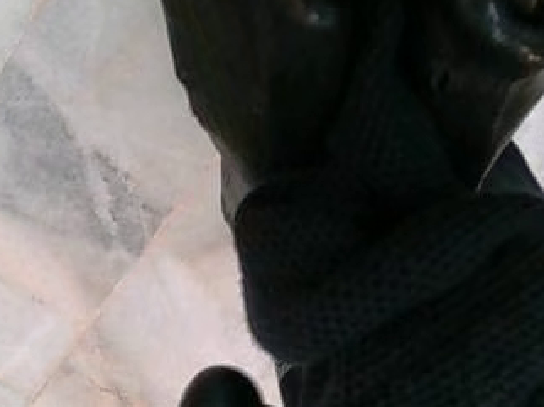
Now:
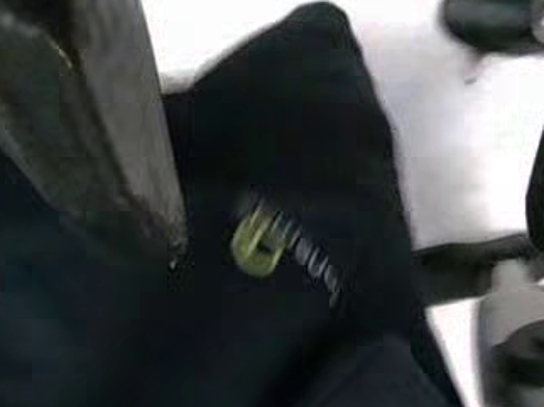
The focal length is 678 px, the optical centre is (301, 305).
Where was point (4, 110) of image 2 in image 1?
on the gripper
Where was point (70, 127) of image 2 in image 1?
on the gripper
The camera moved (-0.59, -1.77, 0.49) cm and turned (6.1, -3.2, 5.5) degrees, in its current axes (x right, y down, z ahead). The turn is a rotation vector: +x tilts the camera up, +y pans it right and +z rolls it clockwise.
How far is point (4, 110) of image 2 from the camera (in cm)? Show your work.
Same point in image 1: it moves with the camera, so can't triangulate
Estimated depth ≈ 6.2 cm
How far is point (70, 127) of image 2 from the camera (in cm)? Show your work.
Same point in image 1: it moves with the camera, so can't triangulate
Estimated depth ≈ 6.4 cm
